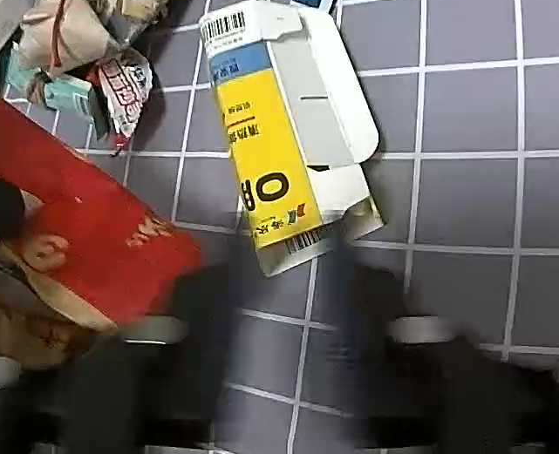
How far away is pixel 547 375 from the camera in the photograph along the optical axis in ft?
0.247

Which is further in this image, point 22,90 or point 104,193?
point 22,90

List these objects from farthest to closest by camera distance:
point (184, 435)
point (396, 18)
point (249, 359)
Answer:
point (249, 359) > point (396, 18) > point (184, 435)

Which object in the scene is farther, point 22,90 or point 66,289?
point 22,90

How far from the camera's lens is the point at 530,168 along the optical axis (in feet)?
0.551

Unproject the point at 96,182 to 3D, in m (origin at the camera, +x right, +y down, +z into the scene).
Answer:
(-0.063, -0.013, 0.177)

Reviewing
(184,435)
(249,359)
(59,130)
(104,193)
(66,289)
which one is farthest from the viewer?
(59,130)

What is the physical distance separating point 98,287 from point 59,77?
18.2 cm

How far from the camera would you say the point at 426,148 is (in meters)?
0.189

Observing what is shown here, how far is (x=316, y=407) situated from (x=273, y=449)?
0.096 feet

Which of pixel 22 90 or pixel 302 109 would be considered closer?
pixel 302 109

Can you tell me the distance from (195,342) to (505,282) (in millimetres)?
120

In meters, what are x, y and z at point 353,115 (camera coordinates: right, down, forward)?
(0.027, -0.040, 0.191)

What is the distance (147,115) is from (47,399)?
8.44 inches

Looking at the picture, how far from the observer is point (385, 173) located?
0.197 meters

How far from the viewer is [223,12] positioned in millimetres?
189

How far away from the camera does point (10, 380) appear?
0.075m

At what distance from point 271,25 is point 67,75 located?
0.495ft

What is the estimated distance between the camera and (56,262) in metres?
0.155

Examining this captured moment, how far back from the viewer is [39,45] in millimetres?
243

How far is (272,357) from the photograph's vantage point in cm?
21.6

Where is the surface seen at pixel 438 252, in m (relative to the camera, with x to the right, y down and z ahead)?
(0.055, 0.010, 0.184)

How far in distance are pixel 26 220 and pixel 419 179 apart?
0.445 feet
